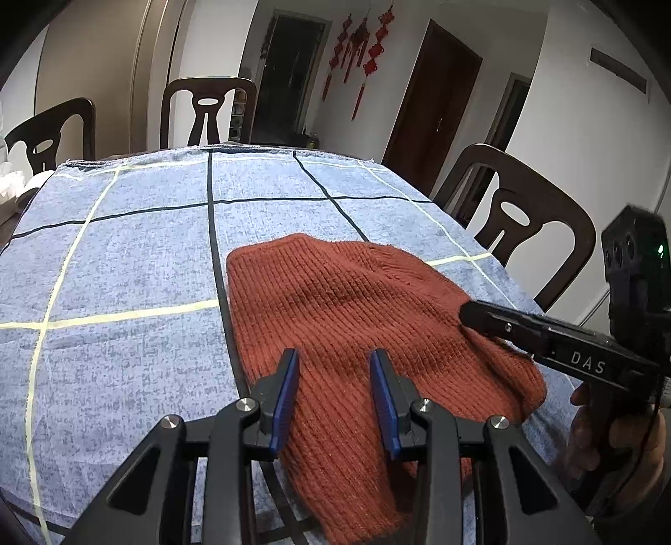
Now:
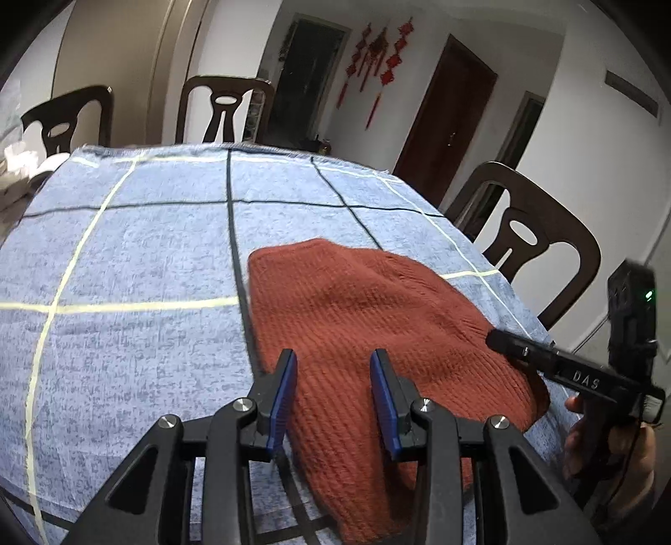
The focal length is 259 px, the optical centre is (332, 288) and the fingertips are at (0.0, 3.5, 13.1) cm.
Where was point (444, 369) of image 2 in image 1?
[431, 361]
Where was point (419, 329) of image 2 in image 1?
[403, 321]
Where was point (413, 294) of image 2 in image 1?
[397, 284]
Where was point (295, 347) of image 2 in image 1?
[273, 346]
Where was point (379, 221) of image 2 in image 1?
[364, 211]
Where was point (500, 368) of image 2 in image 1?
[493, 357]
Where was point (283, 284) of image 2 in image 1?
[261, 283]
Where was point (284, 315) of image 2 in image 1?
[263, 315]
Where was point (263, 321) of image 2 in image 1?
[242, 322]
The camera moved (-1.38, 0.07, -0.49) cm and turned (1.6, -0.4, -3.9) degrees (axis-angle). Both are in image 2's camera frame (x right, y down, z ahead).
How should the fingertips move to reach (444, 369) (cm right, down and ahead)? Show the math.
In image 1: (431, 361)
Lens distortion: too large to triangulate
Depth by eye ≈ 14.5 cm
Right of the camera ≈ 7.0 cm
Down from the camera ≈ 5.0 cm
Offset = (right, down, depth) − fingertips = (7.0, 5.0, 14.5) − (0.0, 3.5, 13.1) = (7.0, 1.5, 1.4) cm
Between the fingers? no
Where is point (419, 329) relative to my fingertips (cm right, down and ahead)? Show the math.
In image 1: (403, 321)
Lens distortion: too large to triangulate
Depth by eye ≈ 16.2 cm
Right of the camera ≈ 5.7 cm
Down from the camera ≈ 2.7 cm
Offset = (right, down, depth) − fingertips = (5.7, 2.7, 16.2) − (0.0, 3.5, 13.1) = (5.7, -0.8, 3.1) cm
Between the fingers? no
